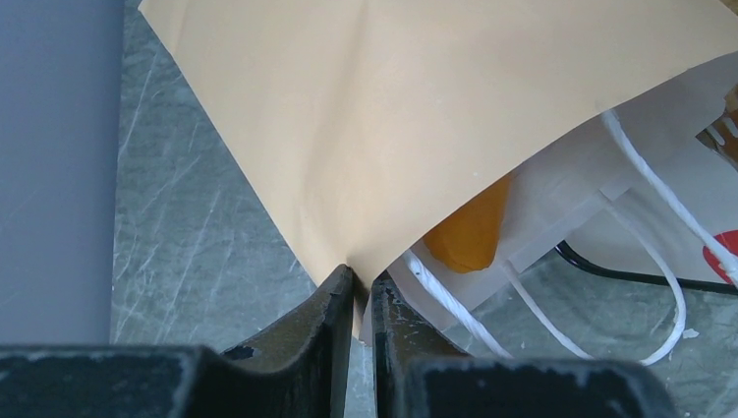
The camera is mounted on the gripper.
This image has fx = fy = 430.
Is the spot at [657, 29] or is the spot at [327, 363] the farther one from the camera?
Ranking the spot at [657, 29] and the spot at [327, 363] by depth, the farther comes out as the spot at [657, 29].

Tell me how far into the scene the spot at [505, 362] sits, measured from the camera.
From the lens, the spot at [505, 362] is about 32 millimetres away.

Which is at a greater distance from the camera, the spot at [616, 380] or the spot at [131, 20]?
Of the spot at [616, 380] and the spot at [131, 20], the one farther from the camera is the spot at [131, 20].

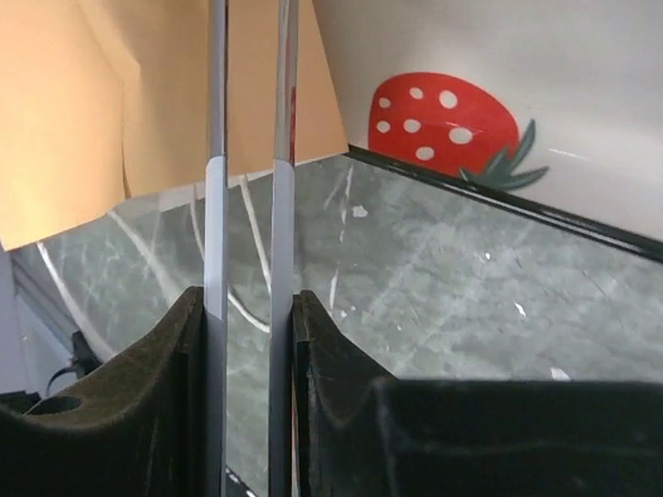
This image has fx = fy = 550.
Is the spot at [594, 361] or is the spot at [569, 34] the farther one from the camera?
Ranking the spot at [594, 361] and the spot at [569, 34] by depth, the farther comes out as the spot at [594, 361].

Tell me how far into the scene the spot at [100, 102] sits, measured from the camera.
From the lens, the spot at [100, 102] is about 211 millimetres away.

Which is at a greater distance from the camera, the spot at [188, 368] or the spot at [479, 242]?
Of the spot at [188, 368] and the spot at [479, 242], the one farther from the camera is the spot at [479, 242].

